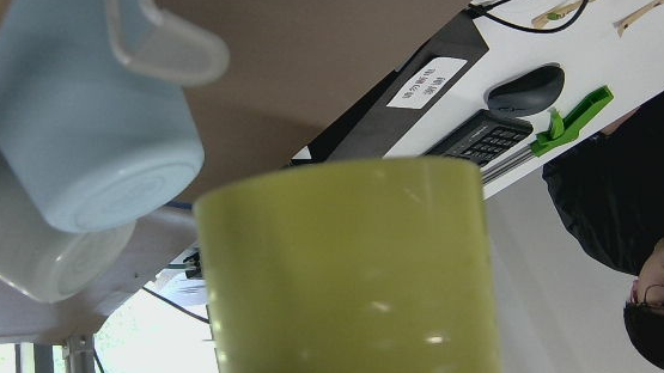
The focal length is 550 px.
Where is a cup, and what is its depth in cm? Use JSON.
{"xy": [347, 271], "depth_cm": 11.0}
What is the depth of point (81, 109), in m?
0.166
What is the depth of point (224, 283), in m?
0.122
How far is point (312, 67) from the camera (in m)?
0.426
